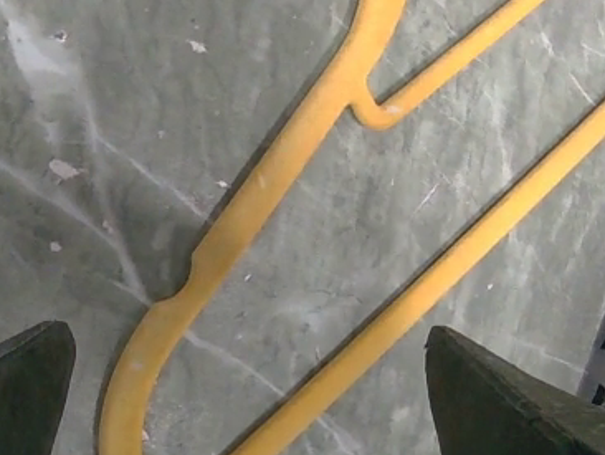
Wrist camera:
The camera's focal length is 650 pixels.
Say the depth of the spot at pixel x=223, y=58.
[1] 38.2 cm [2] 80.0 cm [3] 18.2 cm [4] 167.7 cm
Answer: 3
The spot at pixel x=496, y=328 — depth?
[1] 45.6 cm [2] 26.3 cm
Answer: 2
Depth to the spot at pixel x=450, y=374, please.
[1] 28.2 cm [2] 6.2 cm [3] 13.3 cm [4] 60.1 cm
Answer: 3
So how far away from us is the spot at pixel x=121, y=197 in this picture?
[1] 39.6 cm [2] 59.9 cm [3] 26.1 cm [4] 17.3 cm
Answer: 4
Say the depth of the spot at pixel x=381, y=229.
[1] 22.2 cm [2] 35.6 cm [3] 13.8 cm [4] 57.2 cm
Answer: 1
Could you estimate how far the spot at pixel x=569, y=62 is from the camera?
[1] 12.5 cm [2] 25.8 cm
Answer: 2
